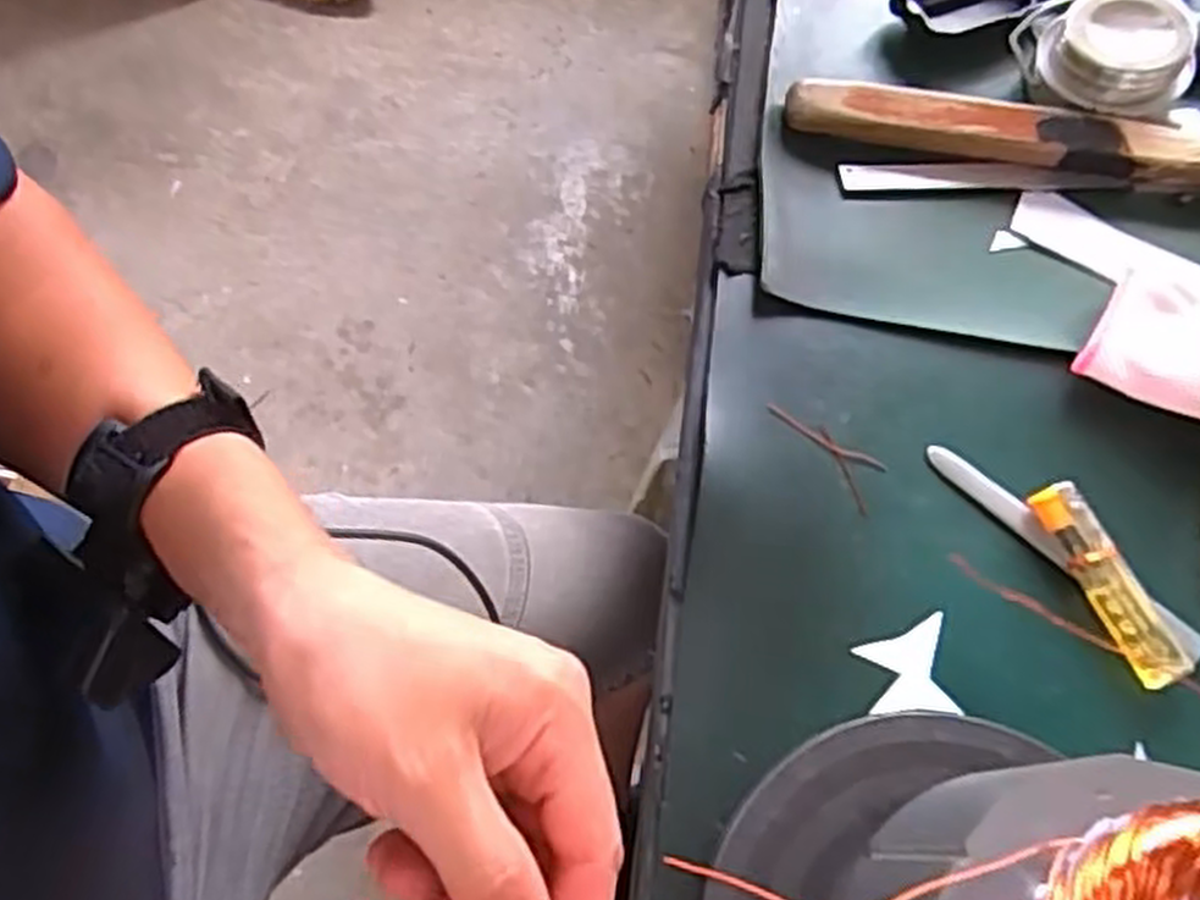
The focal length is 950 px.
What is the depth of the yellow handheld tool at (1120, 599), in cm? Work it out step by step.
Opposite edges: (1045, 488), (1175, 684)
Actual size parallel to the image plane ≈ 10.2 cm
Size in the image = sqrt((1175 - 1045)^2 + (684 - 488)^2) = 235 px
Distance from the camera = focal length * actual size / size in the image = 950 * 10.2 / 235 = 41.2 cm
